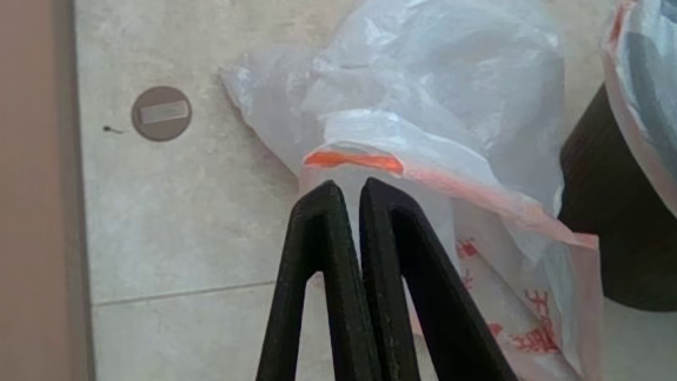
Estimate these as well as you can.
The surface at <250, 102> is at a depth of 64.7 cm.
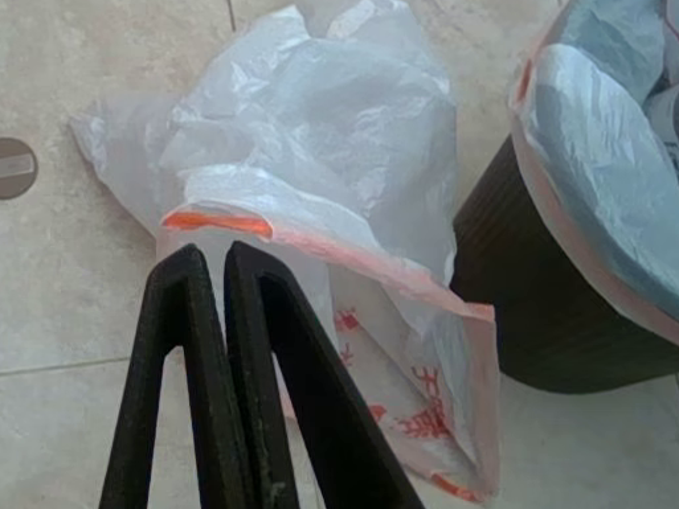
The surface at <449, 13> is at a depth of 85.4 cm.
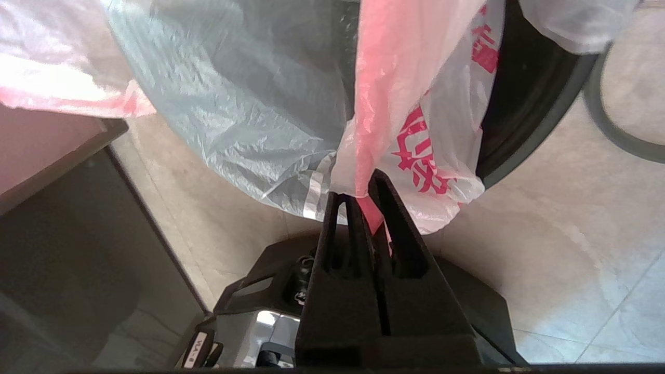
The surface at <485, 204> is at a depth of 52.2 cm.
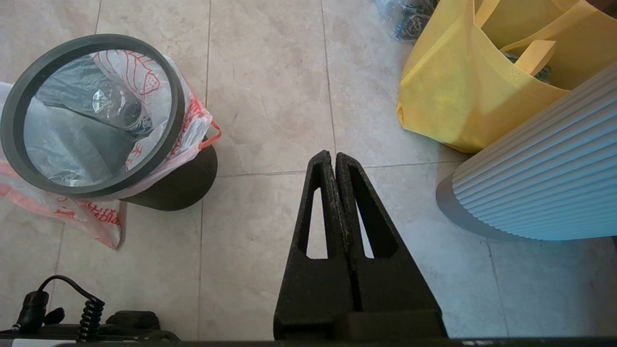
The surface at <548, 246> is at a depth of 66.0 cm.
